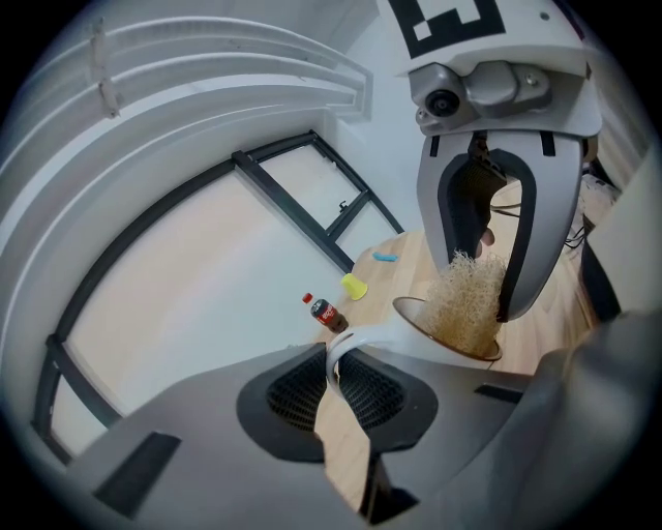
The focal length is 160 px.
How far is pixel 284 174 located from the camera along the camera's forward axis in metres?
1.078

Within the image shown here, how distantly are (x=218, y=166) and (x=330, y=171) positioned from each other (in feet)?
3.095

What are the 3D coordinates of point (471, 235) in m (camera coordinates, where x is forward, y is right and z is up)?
(0.083, 0.094, 0.021)

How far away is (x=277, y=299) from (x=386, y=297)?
64.1 cm

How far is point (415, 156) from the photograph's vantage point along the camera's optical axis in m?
1.228

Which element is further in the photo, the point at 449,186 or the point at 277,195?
the point at 277,195

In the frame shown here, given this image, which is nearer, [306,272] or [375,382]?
[375,382]

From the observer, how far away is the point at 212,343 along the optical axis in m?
0.625

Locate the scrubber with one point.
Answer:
(468, 305)

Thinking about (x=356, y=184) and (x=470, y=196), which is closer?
(x=470, y=196)

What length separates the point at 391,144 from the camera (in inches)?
48.14

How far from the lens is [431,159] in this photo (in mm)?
81

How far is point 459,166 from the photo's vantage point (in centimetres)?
6.5

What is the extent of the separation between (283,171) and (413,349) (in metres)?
1.336

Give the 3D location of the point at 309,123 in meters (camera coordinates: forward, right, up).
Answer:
(1.155, -0.191, 1.340)

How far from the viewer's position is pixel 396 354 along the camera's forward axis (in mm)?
84

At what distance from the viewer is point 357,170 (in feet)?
4.499

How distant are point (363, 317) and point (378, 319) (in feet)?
0.194
